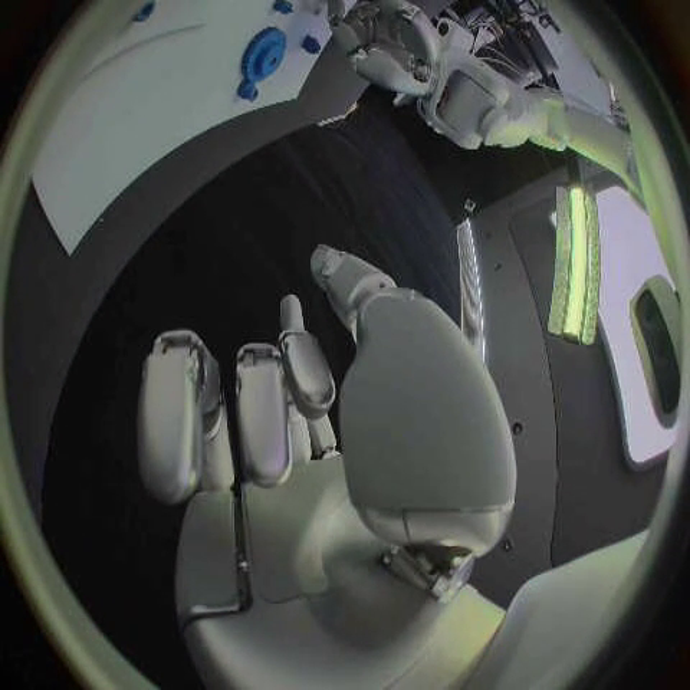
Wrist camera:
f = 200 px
more remote of the spot at (467, 193) and the spot at (186, 174): spot at (467, 193)
the spot at (186, 174) distance from the spot at (467, 193) (centimetres): 315.9
